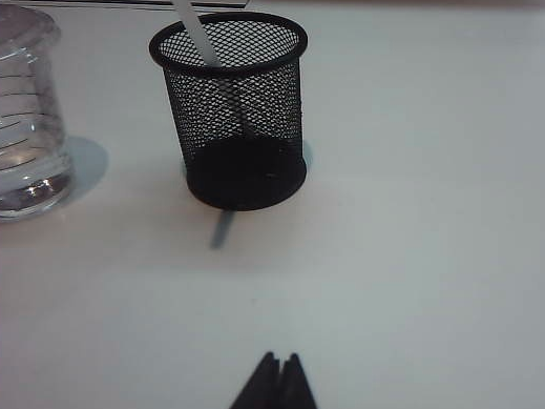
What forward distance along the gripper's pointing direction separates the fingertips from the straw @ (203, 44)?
0.177m.
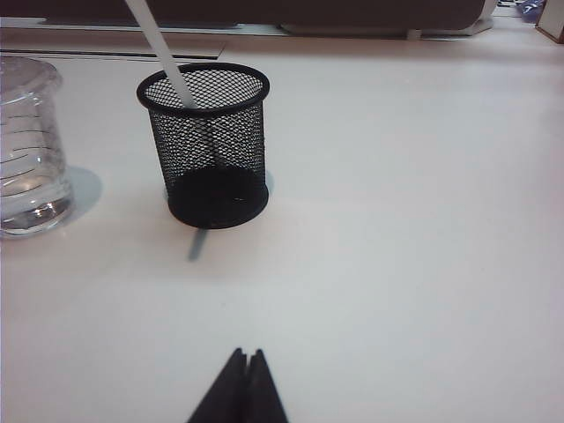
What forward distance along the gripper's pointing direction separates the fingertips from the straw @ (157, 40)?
0.147m.
